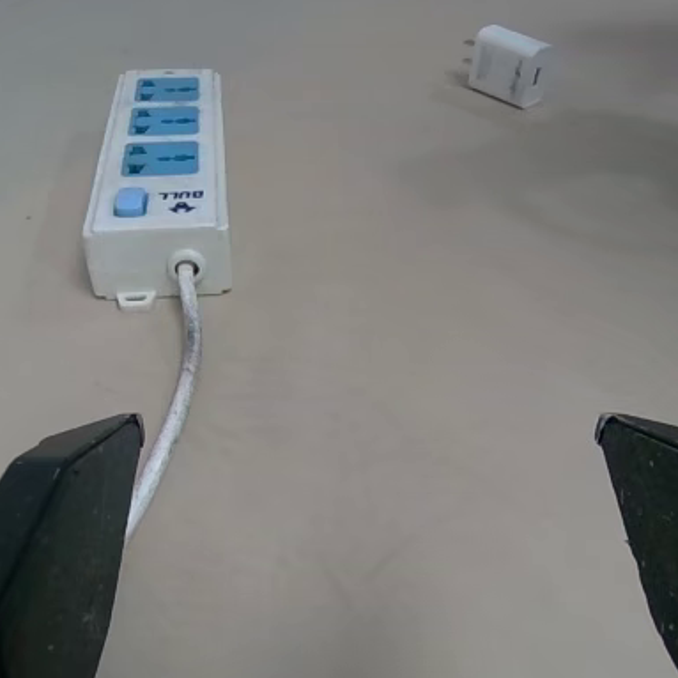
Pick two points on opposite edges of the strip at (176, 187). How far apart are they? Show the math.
Real span ≈ 5.2 cm
Edges: (93, 193), (225, 185)
Apparent span = sqrt((225 - 93)^2 + (193 - 185)^2) = 132 px
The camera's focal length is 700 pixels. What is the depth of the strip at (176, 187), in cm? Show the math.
Distance from the camera = focal length * real span / apparent span = 700 * 5.2 / 132 = 27.6 cm
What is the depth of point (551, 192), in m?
0.348
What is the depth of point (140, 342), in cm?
26.0
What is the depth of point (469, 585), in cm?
18.9
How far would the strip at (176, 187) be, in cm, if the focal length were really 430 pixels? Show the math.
Distance from the camera = focal length * real span / apparent span = 430 * 5.2 / 132 = 16.9 cm
